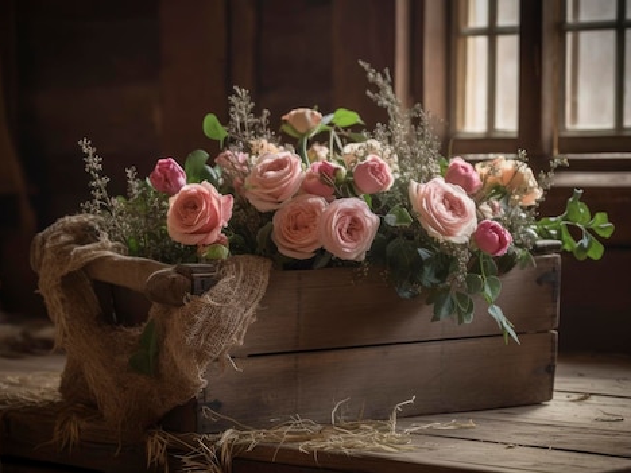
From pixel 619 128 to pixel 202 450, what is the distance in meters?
1.81

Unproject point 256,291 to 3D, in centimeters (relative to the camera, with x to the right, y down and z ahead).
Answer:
(-11, 10, 257)

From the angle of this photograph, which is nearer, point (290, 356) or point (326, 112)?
point (290, 356)

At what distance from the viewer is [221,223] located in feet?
8.47

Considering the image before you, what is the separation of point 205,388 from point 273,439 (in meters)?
0.16

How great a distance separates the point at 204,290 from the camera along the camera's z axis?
2.54 m

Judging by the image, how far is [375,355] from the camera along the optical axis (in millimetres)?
2792

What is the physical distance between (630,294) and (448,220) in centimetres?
134

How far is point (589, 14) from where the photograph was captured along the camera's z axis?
3.86 meters

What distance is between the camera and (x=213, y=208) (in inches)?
101

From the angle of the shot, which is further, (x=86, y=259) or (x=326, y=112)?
(x=326, y=112)

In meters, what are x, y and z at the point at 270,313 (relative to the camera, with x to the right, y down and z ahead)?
(-0.09, 0.15, 2.64)

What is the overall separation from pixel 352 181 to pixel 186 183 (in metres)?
0.34

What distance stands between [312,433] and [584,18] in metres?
1.78

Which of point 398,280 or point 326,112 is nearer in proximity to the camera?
point 398,280

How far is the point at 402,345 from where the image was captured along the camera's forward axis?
9.28 ft

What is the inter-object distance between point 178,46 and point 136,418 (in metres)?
1.93

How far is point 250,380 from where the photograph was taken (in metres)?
2.64

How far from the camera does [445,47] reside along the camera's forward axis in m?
4.04

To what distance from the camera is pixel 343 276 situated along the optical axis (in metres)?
2.73

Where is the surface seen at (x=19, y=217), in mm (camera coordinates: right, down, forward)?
(-1029, -66, 4763)
